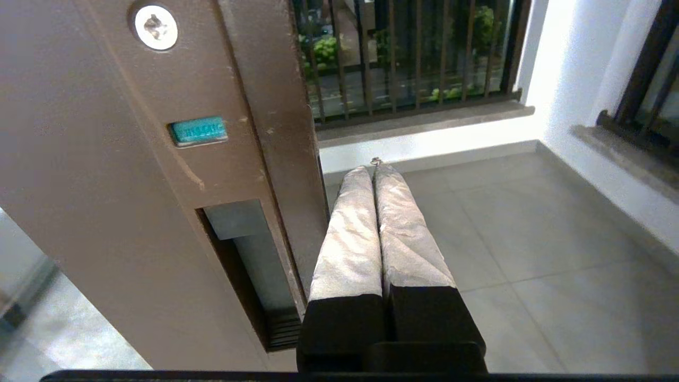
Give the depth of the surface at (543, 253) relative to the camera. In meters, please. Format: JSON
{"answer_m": 1.37}
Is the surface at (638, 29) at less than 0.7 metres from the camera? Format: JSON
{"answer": false}
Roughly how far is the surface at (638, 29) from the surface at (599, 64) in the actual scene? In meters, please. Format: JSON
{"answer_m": 0.17}
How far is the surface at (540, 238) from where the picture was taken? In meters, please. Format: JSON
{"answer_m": 1.43}
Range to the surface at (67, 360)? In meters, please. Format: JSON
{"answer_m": 1.27}
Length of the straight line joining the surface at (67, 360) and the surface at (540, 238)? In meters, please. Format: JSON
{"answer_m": 1.92}
